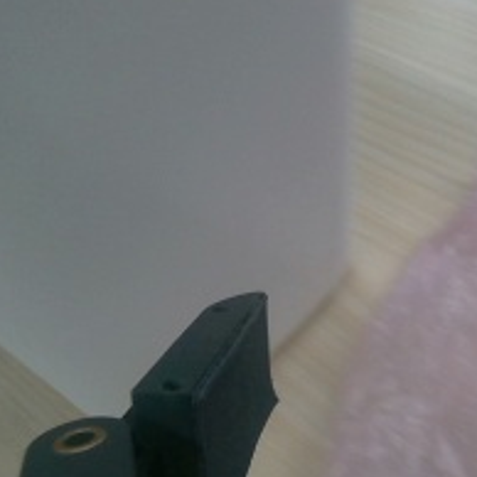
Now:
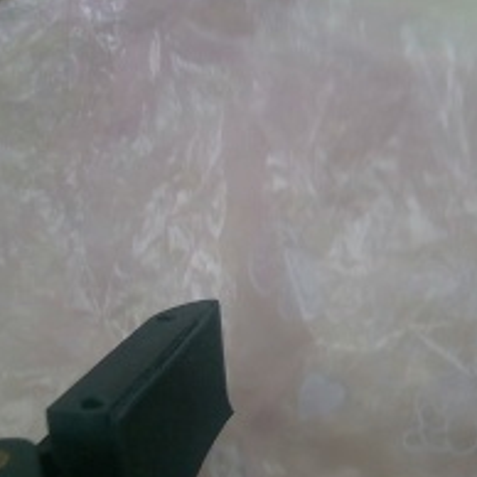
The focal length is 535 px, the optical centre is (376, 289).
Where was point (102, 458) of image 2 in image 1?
on the gripper
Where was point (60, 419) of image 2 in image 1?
on the gripper
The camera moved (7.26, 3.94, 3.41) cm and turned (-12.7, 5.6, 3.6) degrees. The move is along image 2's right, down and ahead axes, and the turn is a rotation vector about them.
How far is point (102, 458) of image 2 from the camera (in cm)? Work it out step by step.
In image 1: it moves with the camera, so can't triangulate
Depth ≈ 6.3 cm
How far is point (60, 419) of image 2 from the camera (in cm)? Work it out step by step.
In image 1: it moves with the camera, so can't triangulate
Depth ≈ 6.2 cm
